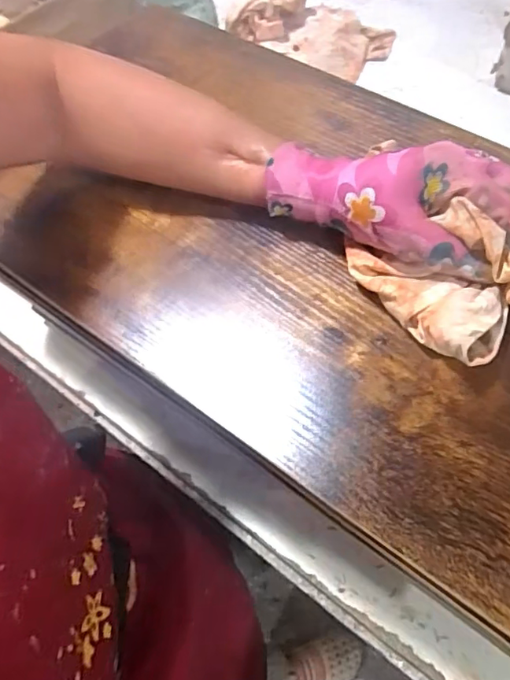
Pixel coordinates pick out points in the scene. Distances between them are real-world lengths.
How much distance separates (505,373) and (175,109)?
264mm

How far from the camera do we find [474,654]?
0.396 metres

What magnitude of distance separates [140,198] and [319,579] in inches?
12.95

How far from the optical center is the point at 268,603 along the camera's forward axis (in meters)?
1.249

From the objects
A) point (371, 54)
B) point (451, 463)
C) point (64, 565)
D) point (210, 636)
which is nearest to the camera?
point (451, 463)

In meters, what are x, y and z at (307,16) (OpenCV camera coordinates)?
(0.085, -0.485, 0.767)

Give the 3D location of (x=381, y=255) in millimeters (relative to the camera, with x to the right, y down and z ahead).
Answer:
(79, -52, 313)

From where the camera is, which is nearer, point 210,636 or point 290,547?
point 290,547

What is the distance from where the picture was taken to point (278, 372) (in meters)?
0.315

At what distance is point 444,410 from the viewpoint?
11.06 inches

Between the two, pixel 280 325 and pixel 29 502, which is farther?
pixel 280 325

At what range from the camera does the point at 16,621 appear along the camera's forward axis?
0.253m

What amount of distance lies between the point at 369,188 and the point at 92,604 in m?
0.272

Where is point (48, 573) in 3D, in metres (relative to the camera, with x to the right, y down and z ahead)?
(-0.090, 0.107, 0.284)

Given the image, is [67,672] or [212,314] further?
[212,314]

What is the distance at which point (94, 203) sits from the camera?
405 millimetres

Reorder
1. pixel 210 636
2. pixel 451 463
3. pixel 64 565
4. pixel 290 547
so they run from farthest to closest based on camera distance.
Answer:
1. pixel 210 636
2. pixel 290 547
3. pixel 64 565
4. pixel 451 463

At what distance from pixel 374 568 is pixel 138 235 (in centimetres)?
31.8

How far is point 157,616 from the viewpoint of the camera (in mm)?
463

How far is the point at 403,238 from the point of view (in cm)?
28.5

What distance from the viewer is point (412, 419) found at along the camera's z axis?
0.928 ft

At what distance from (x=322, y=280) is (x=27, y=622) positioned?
220 millimetres

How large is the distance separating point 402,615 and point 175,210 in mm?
353
